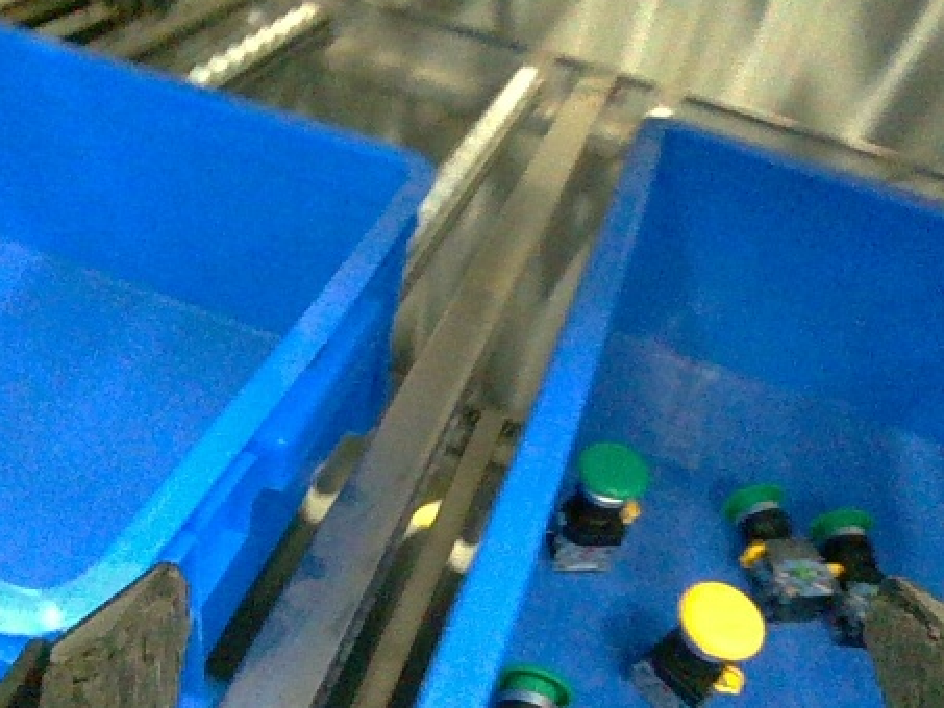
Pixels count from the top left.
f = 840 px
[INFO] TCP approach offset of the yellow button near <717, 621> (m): 0.208
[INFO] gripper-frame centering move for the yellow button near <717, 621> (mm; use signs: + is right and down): (118, 208)
